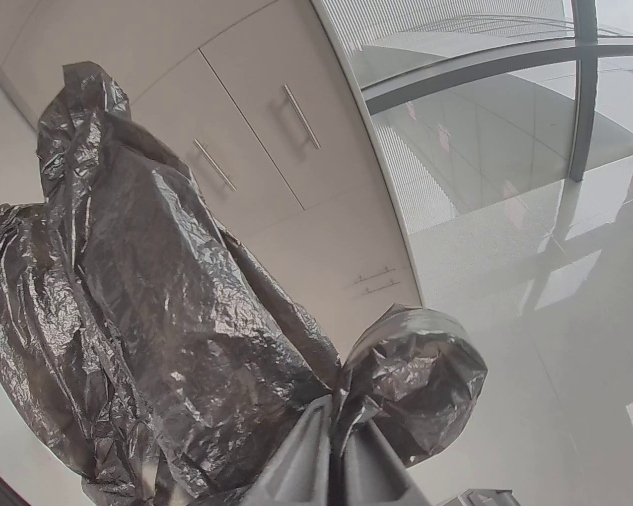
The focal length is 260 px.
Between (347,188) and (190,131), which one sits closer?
(190,131)

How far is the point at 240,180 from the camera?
61.1 centimetres

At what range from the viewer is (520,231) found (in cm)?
114.8

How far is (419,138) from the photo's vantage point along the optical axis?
1049 mm

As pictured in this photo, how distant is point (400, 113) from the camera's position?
0.966 metres

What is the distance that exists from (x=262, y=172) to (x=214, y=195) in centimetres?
14.3

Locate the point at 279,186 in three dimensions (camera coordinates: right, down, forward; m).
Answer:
(-0.091, -0.165, 0.629)

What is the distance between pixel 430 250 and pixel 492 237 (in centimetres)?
35.1

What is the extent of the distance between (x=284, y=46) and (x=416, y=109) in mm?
752

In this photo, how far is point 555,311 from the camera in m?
0.834

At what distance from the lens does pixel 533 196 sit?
1227mm

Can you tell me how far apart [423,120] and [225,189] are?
87.8 cm

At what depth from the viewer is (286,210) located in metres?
0.678

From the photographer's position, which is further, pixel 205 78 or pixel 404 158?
pixel 404 158

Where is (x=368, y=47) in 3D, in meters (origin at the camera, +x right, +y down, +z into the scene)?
(0.182, -0.777, 0.808)

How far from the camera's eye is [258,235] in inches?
28.95

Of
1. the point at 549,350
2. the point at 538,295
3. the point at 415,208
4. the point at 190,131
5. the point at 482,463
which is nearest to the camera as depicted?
the point at 190,131

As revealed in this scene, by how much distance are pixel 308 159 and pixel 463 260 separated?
103.9cm

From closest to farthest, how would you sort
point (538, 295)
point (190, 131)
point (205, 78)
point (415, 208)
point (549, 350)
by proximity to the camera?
point (205, 78)
point (190, 131)
point (549, 350)
point (538, 295)
point (415, 208)

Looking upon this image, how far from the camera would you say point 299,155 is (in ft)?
1.887

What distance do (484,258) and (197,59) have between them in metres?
1.389

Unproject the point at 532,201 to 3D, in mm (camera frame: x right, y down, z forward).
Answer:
(1272, -330, 1212)

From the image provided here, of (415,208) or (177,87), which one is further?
(415,208)
